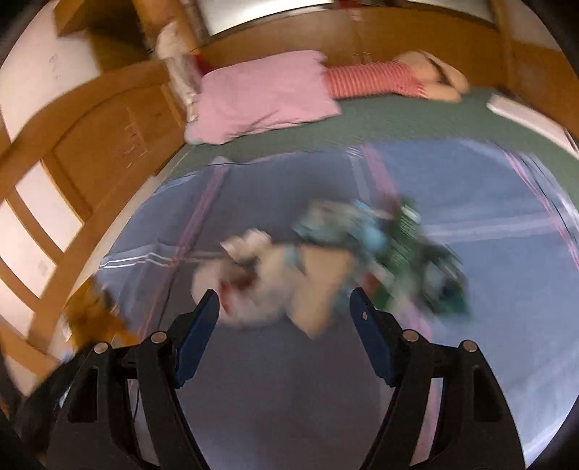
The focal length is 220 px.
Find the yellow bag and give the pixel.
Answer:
[94, 311]

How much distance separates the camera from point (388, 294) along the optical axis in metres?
0.19

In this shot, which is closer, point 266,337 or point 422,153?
point 266,337

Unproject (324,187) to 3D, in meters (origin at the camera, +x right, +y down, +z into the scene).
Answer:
(0.062, -0.078, 0.362)

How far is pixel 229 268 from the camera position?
0.665 ft

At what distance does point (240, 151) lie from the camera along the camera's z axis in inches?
23.53

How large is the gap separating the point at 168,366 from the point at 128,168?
28.92 inches

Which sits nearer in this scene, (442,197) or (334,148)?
(442,197)

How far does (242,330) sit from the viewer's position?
0.22 meters

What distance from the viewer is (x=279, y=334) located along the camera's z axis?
0.21 m

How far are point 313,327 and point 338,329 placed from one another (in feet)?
0.09

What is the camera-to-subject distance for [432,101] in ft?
1.93

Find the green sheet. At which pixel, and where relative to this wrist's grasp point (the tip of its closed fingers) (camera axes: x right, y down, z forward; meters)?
(416,123), offset (0.350, -0.338, 0.343)

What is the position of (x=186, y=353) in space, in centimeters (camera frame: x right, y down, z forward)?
(-3.8, 4.4, 6.8)

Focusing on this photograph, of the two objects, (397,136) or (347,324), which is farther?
(397,136)

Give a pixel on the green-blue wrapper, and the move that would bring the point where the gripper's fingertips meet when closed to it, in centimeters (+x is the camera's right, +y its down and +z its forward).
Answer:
(398, 246), offset (10.9, -2.5, 7.1)

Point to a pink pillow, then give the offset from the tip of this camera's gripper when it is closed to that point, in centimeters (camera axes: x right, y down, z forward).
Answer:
(264, 94), offset (-7.6, -51.0, 51.3)

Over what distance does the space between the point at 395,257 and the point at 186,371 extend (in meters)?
0.19

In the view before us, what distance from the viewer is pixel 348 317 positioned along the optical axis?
0.672 ft

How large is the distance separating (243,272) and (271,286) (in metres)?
0.03

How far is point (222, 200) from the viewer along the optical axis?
1.401 ft
